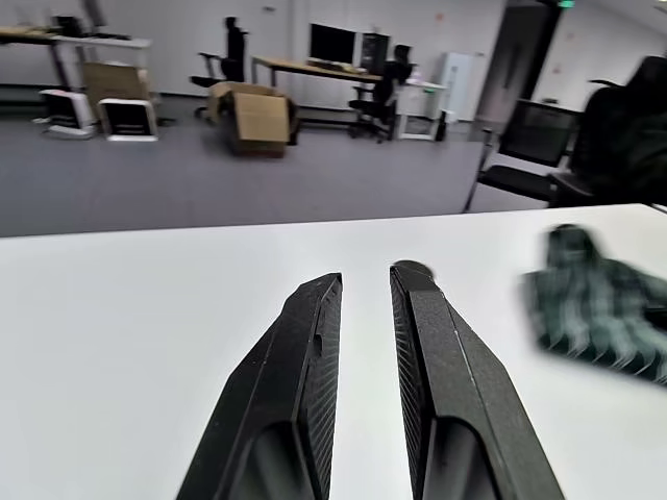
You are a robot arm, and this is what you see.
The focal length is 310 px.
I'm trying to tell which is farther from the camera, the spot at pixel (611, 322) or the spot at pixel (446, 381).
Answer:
The spot at pixel (611, 322).
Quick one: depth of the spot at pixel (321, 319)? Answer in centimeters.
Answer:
7.3 cm.
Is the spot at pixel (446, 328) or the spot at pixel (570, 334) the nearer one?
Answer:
The spot at pixel (446, 328).
